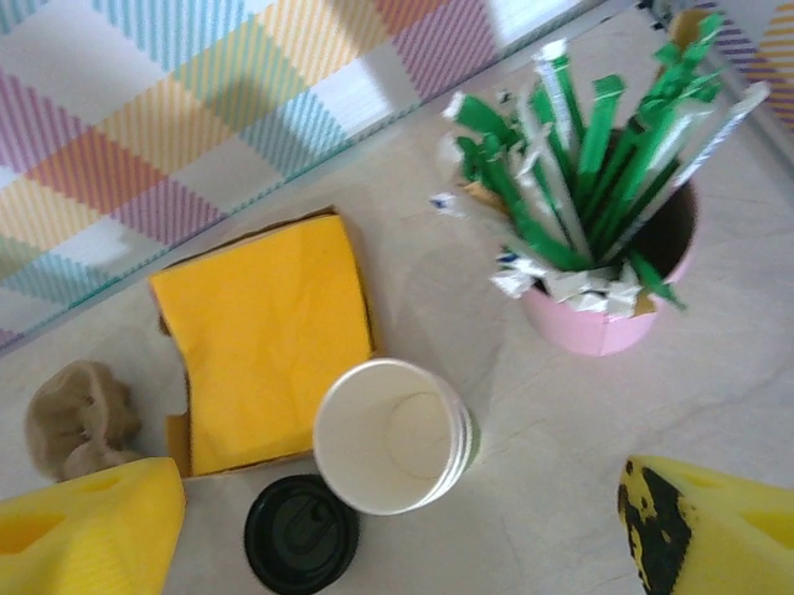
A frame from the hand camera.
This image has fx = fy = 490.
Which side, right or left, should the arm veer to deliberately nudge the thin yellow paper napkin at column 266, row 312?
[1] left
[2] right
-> 1
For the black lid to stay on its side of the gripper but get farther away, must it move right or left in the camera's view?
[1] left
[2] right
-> 1
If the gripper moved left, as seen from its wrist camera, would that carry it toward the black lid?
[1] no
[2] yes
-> 2
